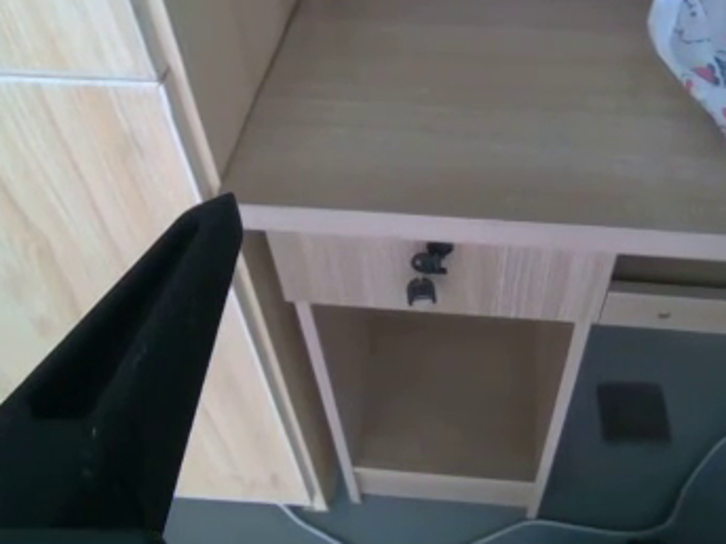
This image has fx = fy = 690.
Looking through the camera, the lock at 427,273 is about 57.9 cm away.
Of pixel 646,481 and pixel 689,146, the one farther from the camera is pixel 646,481.
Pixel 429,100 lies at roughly 59.8 cm from the camera.
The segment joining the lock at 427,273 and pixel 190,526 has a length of 66.7 cm.
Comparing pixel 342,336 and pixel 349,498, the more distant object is pixel 349,498.
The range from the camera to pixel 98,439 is 8.3 cm.
